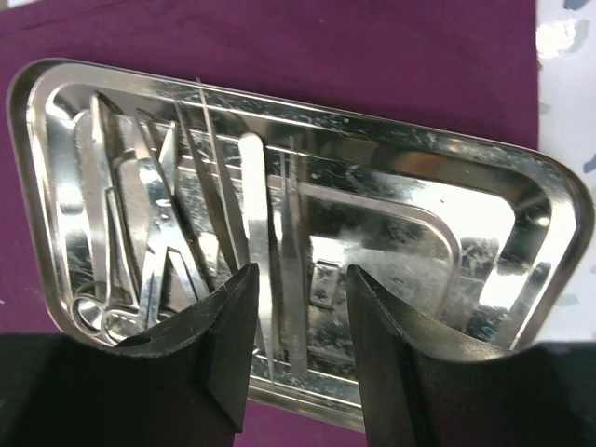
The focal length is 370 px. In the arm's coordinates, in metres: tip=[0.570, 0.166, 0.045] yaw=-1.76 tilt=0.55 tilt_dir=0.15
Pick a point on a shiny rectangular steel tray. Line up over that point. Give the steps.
Shiny rectangular steel tray: pixel (472, 227)
Spot straight below the gripper: (312, 249)
Error right in the image ≈ 0.068 m
Error up in the image ≈ 0.017 m
Image right, in the arm's axes = (cos(yaw), sin(yaw)) = (cos(-1.76), sin(-1.76)) = (-0.188, -0.982)
Image up, in the arm's axes = (-sin(yaw), cos(yaw)) = (0.982, -0.188)
Move = error right * image right + error up * image up = 0.068 * (-0.188, -0.982) + 0.017 * (0.982, -0.188) = (0.004, -0.070) m
Goal = tip + move = (0.570, 0.166) + (0.004, -0.070) = (0.574, 0.096) m
Distance to move = sqrt(0.004^2 + (-0.070)^2) = 0.070 m
Lined up before moving (within 0.02 m)? 0.070 >= 0.02, so no
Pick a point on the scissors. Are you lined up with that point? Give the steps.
Scissors: pixel (166, 237)
Spot straight below the gripper: (312, 249)
Error right in the image ≈ -0.074 m
Error up in the image ≈ 0.002 m
Image right, in the arm's axes = (cos(yaw), sin(yaw)) = (cos(-1.76), sin(-1.76)) = (-0.188, -0.982)
Image up, in the arm's axes = (-sin(yaw), cos(yaw)) = (0.982, -0.188)
Move = error right * image right + error up * image up = -0.074 * (-0.188, -0.982) + 0.002 * (0.982, -0.188) = (0.016, 0.072) m
Goal = tip + move = (0.570, 0.166) + (0.016, 0.072) = (0.586, 0.238) m
Distance to move = sqrt(0.016^2 + 0.072^2) = 0.074 m
Lined up (within 0.02 m)? 0.074 >= 0.02, so no
